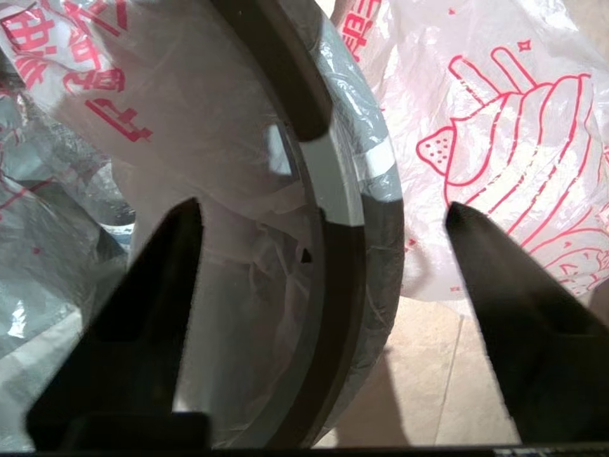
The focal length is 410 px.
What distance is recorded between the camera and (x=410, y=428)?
0.56 meters

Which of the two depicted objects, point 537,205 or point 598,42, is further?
point 598,42

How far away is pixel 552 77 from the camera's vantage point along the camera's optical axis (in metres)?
0.28

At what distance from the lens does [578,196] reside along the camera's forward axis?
0.28 metres

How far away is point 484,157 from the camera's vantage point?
0.28 meters

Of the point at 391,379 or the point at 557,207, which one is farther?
the point at 391,379

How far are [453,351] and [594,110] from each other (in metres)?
0.34

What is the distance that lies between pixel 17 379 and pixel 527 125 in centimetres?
33.2

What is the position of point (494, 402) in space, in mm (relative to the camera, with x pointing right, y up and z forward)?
(262, -241, 566)

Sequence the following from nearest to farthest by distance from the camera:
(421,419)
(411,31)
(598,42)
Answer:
(411,31) < (598,42) < (421,419)

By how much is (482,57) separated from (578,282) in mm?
205

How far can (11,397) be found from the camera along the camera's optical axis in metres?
0.18

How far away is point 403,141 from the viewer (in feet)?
0.96

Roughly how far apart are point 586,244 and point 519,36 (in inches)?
6.23

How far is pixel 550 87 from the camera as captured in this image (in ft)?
0.92

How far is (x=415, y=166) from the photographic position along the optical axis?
0.29m

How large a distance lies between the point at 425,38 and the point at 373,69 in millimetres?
39

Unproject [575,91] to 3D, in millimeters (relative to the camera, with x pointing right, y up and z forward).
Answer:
(183, 93, 278)

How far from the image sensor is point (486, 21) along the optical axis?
28.5cm

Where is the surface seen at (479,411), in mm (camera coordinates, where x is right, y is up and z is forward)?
(242, -253, 566)

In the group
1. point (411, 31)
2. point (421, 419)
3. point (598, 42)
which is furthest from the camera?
point (421, 419)

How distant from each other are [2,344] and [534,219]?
0.33m

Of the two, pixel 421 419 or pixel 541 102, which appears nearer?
pixel 541 102
